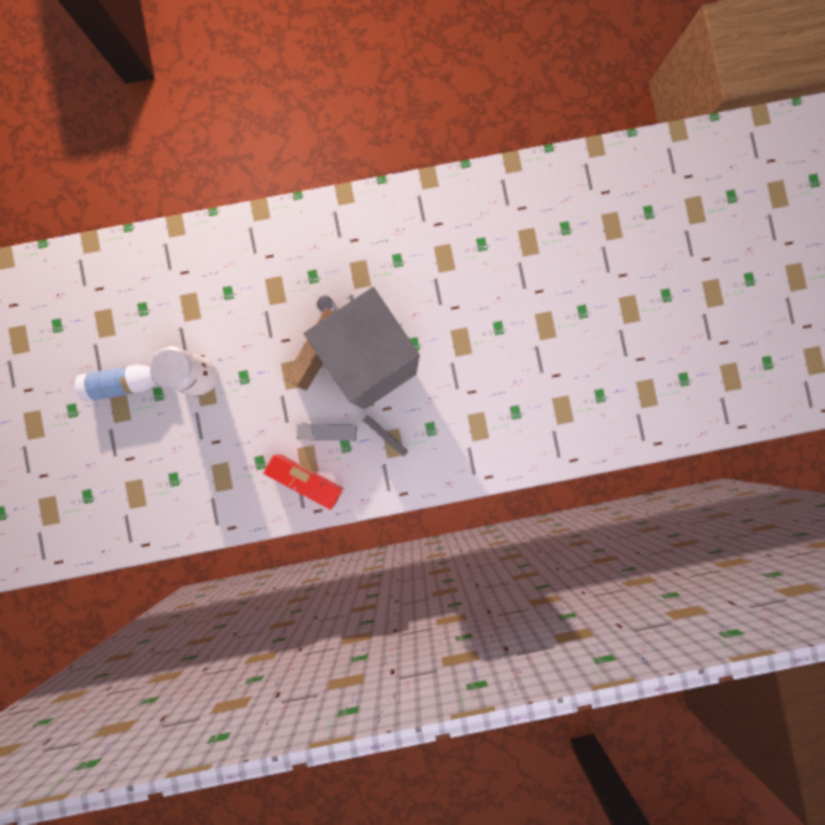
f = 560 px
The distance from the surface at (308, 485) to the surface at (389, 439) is 15.2 cm.
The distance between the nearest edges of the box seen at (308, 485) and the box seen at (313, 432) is 3.7 cm.
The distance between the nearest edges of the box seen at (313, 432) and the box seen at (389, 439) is 1.7 cm.
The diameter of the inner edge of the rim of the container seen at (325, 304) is 2.9 cm.
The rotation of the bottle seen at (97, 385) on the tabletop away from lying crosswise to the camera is 10°.
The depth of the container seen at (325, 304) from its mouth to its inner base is 3.1 cm.
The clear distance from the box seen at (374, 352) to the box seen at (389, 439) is 1.5 cm.
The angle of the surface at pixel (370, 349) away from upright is 90°.
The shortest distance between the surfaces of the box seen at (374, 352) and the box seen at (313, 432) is 3.0 cm.
